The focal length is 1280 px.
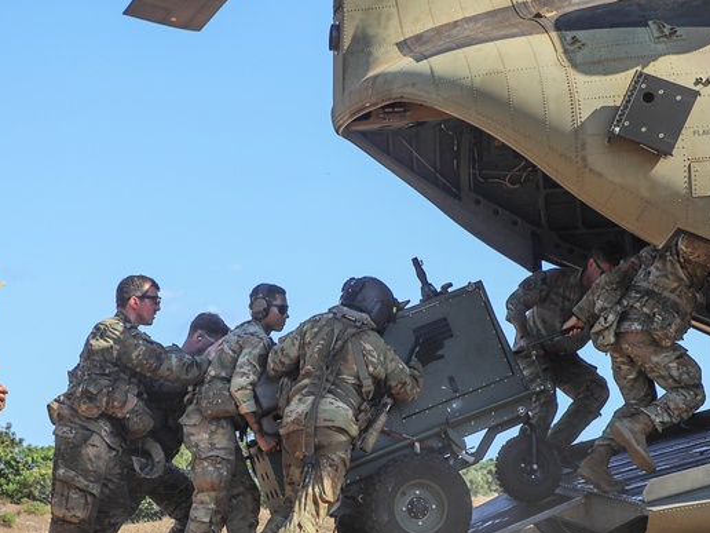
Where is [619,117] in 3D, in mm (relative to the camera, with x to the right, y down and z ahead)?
(1666, -935, 7997)

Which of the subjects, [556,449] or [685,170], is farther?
[556,449]

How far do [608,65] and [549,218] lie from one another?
2.35 meters

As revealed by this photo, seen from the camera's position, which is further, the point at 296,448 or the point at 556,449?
the point at 556,449

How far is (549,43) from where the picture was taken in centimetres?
829

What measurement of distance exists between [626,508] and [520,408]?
3.55ft

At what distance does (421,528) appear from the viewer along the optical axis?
26.9 feet

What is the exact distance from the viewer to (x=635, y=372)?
27.3ft

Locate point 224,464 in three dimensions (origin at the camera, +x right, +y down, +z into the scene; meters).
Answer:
(-0.88, 1.35, 8.79)

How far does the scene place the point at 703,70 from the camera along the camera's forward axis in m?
8.11

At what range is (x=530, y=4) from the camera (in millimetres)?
8793

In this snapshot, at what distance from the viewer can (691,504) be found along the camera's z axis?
764 cm

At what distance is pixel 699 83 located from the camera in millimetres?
8075

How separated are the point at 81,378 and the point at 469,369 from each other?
2683 millimetres

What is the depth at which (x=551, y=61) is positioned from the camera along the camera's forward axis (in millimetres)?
8211

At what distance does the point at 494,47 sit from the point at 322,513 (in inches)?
125

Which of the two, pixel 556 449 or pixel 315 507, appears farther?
pixel 556 449

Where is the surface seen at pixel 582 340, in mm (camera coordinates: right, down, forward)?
(1692, 552, 9456)

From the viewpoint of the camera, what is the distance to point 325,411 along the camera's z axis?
7.99 meters

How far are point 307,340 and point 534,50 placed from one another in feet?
7.82

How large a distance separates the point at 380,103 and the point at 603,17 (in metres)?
1.58
